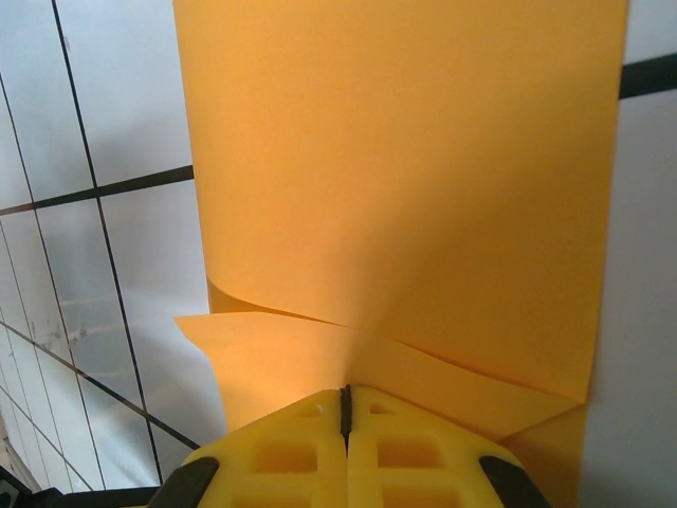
Q1. Checking: how far is the point at (458, 385) from my camera right now in centimetres? Number only.
A1. 7.4

Q2. From where the camera sits, does the point at (471, 87) lie nearer than the point at (290, 240)? (yes/no)
A2. yes

Q3. Is the point at (508, 418) more than 3 cm from where the picture was taken? (yes/no)
A3. yes

